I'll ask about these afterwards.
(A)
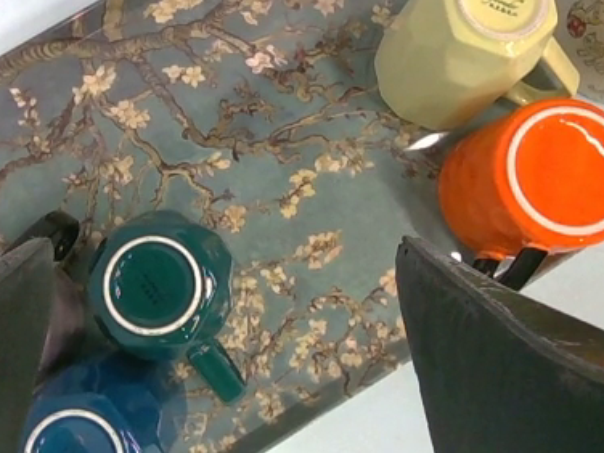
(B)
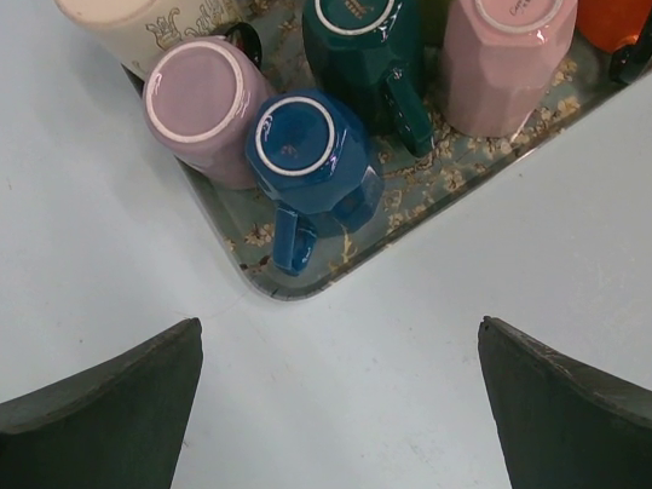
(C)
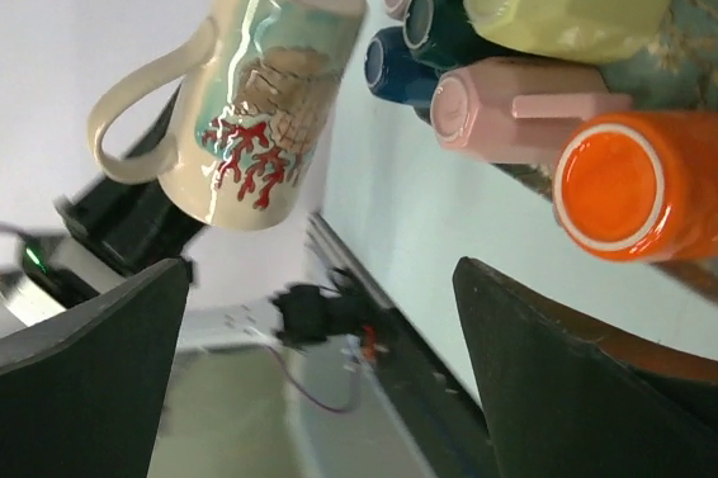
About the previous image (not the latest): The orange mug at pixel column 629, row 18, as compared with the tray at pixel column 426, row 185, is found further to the right in the image.
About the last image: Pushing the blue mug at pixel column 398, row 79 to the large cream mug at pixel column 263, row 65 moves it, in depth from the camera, closer
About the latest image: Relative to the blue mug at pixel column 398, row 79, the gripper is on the left.
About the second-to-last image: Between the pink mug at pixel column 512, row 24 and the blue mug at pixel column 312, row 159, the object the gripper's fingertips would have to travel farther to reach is the pink mug.
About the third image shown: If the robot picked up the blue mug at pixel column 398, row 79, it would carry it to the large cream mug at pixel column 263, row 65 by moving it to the left in the frame.
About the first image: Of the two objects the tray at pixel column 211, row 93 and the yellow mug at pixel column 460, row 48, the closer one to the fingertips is the yellow mug.
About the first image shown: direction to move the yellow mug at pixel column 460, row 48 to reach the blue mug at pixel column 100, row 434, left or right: left
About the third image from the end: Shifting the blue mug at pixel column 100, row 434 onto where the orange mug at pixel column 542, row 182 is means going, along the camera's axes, 22.6 centimetres right, 11.6 centimetres up and 4.6 centimetres forward.
